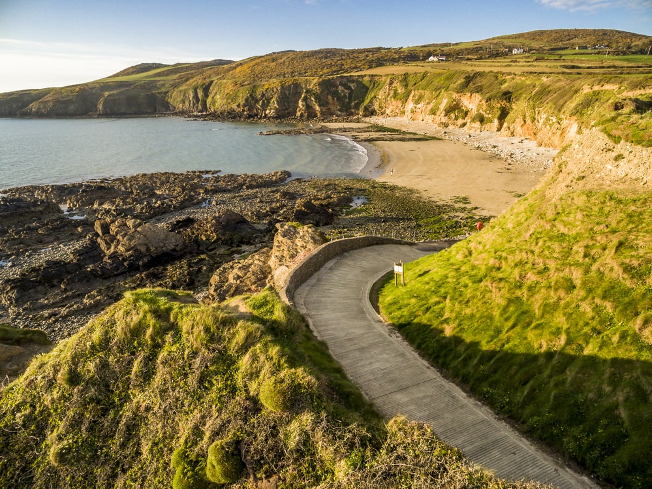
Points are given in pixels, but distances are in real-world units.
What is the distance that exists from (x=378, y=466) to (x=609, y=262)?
35.1 feet

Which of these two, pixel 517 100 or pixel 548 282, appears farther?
pixel 517 100

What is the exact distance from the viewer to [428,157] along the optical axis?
65625 millimetres

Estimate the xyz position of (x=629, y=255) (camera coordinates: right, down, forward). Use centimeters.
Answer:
(1020, 37, 1176)

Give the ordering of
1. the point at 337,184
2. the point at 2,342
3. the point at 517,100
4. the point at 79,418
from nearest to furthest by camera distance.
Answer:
1. the point at 79,418
2. the point at 2,342
3. the point at 337,184
4. the point at 517,100

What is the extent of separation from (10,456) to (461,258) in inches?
697

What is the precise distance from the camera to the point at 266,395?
811 cm

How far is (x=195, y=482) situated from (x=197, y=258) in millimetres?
25620

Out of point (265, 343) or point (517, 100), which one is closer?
point (265, 343)

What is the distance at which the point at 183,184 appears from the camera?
54.6m

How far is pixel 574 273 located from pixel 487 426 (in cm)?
635

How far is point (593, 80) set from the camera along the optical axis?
2331 inches

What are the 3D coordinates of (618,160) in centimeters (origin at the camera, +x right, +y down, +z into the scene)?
(1259, -362, 1505)

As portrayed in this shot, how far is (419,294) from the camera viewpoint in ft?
54.1

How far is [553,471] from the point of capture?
8672 mm

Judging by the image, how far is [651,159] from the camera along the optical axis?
13.8 metres

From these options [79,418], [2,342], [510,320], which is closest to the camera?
[79,418]

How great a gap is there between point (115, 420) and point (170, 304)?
10.2 feet

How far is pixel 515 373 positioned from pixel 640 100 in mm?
15877

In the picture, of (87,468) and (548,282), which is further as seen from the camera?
(548,282)

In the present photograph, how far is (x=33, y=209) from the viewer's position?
1628 inches

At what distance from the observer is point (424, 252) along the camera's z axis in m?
25.3

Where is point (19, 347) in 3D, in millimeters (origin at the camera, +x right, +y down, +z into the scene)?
(-12898, 4336, 14703)
